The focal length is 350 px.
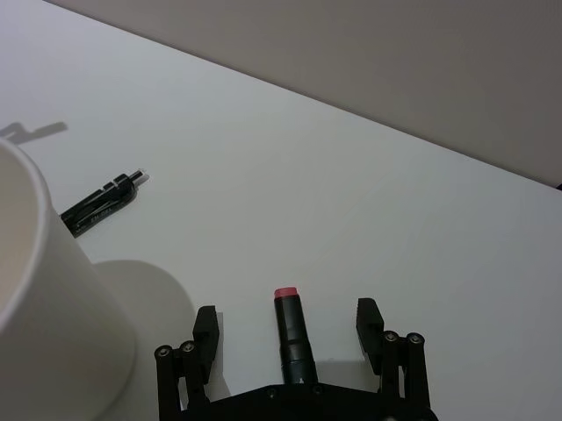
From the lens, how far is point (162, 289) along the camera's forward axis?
20.0 centimetres

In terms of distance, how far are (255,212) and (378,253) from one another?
82 mm

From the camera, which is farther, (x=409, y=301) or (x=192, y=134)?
(x=192, y=134)

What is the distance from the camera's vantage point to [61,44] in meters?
0.31

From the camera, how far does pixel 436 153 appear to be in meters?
0.25

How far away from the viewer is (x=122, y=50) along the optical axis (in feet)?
1.02

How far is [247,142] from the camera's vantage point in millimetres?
258

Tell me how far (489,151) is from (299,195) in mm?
141

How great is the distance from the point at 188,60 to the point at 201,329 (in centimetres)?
24.4

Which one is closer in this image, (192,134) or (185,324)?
(185,324)

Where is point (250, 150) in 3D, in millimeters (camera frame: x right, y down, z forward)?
(-20, -44, 255)

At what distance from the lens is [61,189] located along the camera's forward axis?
23.5 cm

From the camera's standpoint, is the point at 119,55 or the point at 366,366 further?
the point at 119,55

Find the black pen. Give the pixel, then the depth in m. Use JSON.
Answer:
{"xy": [99, 204], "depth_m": 0.215}

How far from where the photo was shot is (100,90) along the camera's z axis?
28.4 centimetres

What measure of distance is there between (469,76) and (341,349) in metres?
0.18

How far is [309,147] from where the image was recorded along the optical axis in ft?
0.84

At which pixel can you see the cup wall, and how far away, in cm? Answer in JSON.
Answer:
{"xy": [44, 307], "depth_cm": 8.3}

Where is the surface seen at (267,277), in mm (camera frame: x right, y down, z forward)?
(-6, 40, 205)
